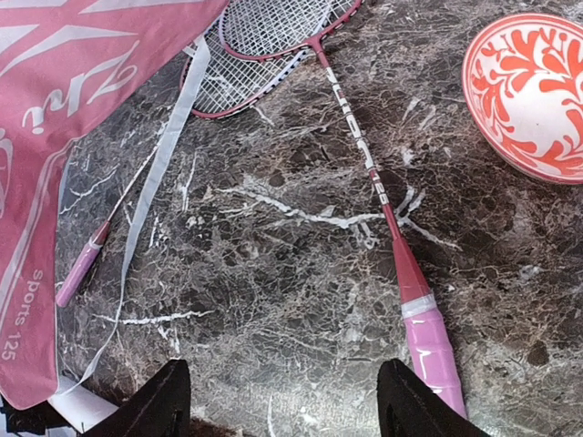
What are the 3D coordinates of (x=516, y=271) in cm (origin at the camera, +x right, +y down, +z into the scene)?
(15.0, 3.4, 16.1)

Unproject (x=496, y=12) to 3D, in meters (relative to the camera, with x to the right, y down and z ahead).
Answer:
(0.187, -0.182, 0.188)

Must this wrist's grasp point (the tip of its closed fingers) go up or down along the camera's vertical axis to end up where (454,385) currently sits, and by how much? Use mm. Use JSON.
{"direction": "down", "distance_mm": 48}

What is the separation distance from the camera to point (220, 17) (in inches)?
14.96

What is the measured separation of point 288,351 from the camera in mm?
235

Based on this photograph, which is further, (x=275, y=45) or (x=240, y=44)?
(x=240, y=44)

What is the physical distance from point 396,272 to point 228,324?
0.517 ft

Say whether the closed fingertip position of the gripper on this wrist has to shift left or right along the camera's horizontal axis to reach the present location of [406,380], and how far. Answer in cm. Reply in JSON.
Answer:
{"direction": "right", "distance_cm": 3.5}

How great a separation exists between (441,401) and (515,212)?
0.528 feet

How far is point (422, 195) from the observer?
20.5 cm

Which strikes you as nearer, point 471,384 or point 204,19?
point 471,384

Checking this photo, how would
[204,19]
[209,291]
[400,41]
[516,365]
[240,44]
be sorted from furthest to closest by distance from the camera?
1. [240,44]
2. [209,291]
3. [400,41]
4. [204,19]
5. [516,365]

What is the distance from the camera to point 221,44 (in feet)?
1.20

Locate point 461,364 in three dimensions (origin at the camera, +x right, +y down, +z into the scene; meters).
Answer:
(0.117, 0.095, 0.167)

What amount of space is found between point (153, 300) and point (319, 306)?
8.28 inches

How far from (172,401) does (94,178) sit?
0.54 metres

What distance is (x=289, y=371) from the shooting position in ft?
0.76

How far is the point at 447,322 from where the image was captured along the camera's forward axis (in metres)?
0.18

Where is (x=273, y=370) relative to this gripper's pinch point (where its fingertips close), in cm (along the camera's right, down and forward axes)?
(-0.8, 7.3, 14.5)

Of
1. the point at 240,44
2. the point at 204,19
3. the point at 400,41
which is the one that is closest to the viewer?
the point at 204,19

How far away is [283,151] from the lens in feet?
0.91

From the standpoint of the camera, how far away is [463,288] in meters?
0.18

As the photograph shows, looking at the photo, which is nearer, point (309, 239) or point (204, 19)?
point (204, 19)

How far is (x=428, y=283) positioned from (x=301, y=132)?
166 mm

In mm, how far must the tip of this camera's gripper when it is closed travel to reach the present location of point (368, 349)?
131

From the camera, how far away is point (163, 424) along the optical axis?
7.3 centimetres

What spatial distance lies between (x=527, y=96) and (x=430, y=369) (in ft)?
0.63
